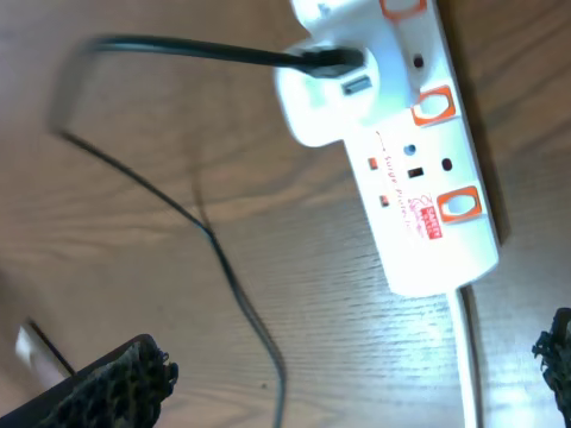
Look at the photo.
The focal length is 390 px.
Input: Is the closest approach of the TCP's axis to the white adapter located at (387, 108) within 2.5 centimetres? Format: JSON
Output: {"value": false}
